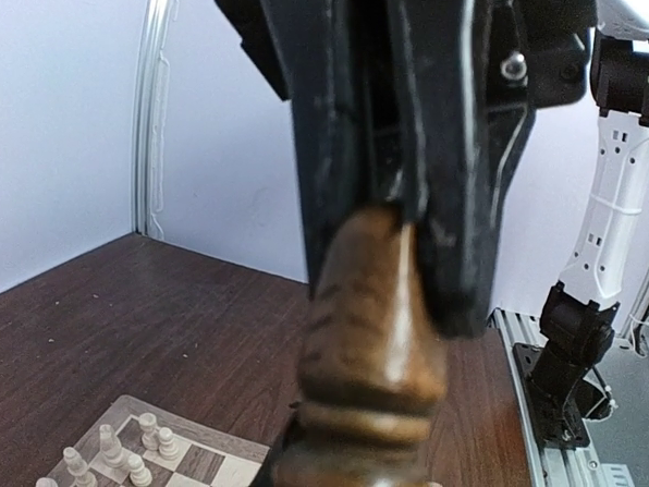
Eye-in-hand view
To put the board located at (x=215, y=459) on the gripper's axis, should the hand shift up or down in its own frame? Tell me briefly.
You'd move down.
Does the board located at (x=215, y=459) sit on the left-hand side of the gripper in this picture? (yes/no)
yes
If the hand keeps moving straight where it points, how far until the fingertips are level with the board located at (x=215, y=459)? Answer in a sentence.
The fingertips would draw level with the board located at (x=215, y=459) after a forward move of 8.0 cm.
